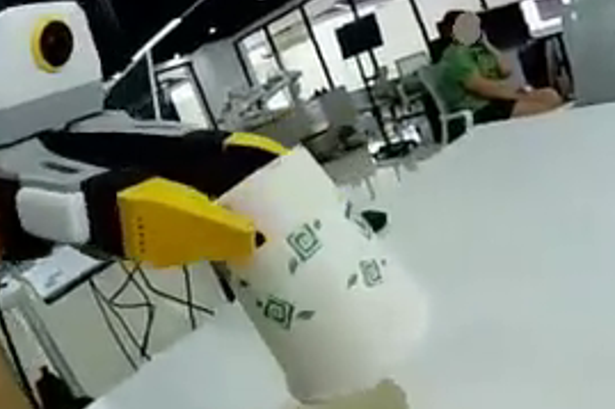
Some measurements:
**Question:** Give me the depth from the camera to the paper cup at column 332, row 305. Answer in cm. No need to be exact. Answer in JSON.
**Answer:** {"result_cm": 16}

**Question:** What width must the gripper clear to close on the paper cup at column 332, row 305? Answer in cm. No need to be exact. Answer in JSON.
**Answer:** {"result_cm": 5}

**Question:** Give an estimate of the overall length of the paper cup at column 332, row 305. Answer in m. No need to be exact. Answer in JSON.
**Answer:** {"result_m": 0.09}

